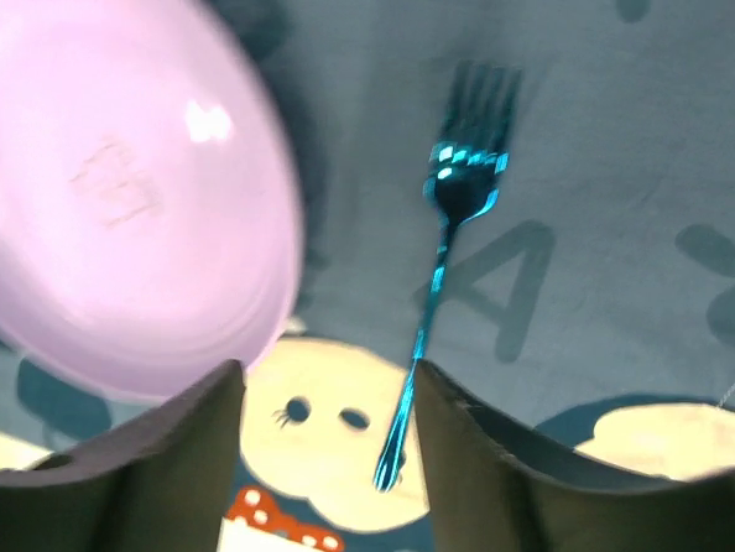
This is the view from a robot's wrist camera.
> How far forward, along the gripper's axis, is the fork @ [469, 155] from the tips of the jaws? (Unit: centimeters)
6.7
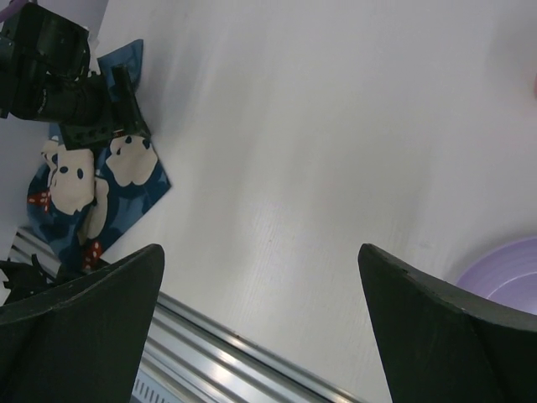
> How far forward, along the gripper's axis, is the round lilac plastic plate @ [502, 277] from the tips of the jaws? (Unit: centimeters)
5.7
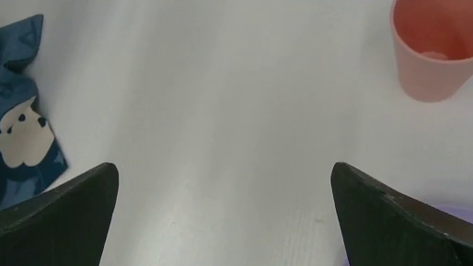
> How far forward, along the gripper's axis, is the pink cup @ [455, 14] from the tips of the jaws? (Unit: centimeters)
20.1
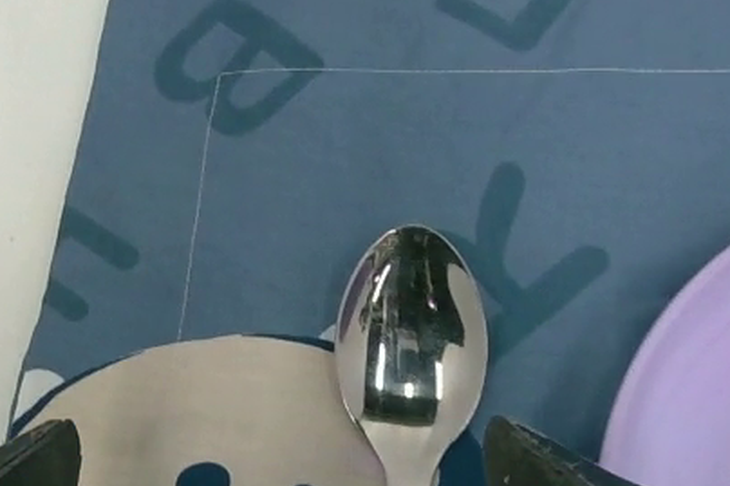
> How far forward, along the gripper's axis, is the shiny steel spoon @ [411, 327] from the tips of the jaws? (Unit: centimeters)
4.4
